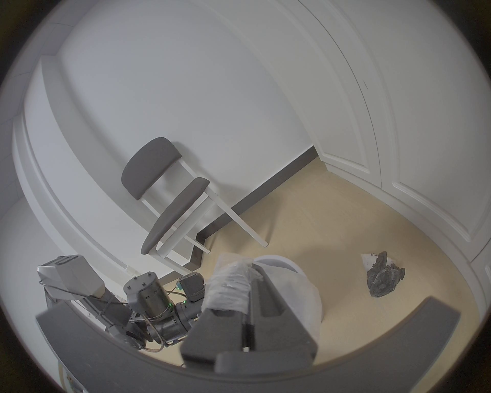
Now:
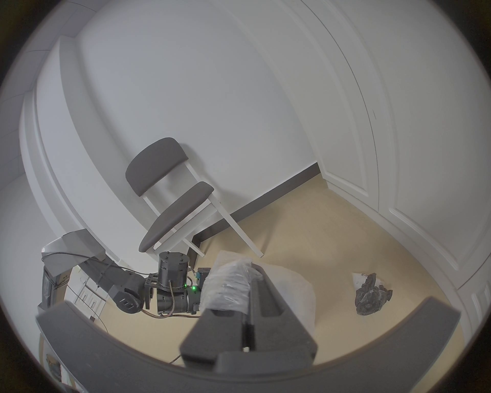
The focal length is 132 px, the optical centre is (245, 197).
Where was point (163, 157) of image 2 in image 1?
[156, 157]
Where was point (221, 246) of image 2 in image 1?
[226, 241]
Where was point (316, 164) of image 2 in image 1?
[313, 148]
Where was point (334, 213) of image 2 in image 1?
[337, 195]
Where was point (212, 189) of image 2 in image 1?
[208, 182]
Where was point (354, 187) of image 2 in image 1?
[354, 165]
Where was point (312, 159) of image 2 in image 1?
[308, 143]
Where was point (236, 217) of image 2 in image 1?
[238, 210]
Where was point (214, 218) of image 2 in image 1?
[215, 213]
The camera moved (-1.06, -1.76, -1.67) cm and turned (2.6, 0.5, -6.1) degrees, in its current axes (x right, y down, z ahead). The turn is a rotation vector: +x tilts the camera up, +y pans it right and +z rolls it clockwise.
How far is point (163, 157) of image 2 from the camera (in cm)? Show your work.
Match in image 1: (156, 157)
Lens distortion: too large to triangulate
Estimated depth ~ 67.8 cm
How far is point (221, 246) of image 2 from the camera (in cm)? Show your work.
Match in image 1: (226, 241)
Lens distortion: small
Corrected for the turn = (226, 241) rotated by (-2.6, -0.5, 6.1) degrees = (220, 245)
Disparity in x = 220 - 221 = -1 px, too small to triangulate
Estimated depth ~ 90.4 cm
